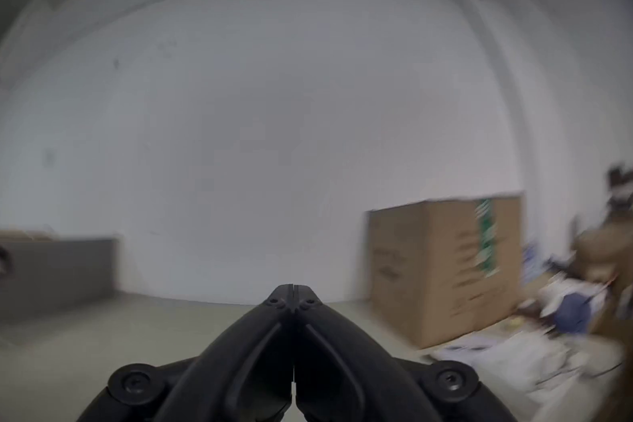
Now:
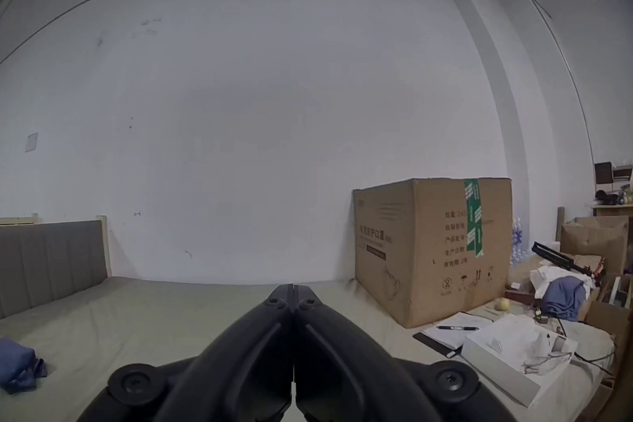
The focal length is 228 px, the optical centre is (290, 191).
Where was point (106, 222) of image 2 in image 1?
[123, 240]
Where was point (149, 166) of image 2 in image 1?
[164, 185]
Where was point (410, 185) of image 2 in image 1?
[422, 207]
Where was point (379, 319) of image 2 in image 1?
[391, 340]
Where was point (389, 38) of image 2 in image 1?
[399, 59]
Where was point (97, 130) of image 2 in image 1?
[113, 147]
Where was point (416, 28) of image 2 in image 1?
[425, 47]
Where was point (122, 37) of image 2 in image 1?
[138, 56]
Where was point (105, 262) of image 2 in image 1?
[117, 277]
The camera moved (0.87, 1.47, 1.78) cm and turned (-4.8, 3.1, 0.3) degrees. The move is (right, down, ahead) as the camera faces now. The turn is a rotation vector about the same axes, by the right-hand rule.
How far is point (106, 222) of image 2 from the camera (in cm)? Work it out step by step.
Match in image 1: (123, 240)
Lens distortion: too large to triangulate
Estimated depth ≈ 113.7 cm
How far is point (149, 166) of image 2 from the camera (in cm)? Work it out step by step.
Match in image 1: (164, 185)
Lens distortion: too large to triangulate
Estimated depth ≈ 118.1 cm
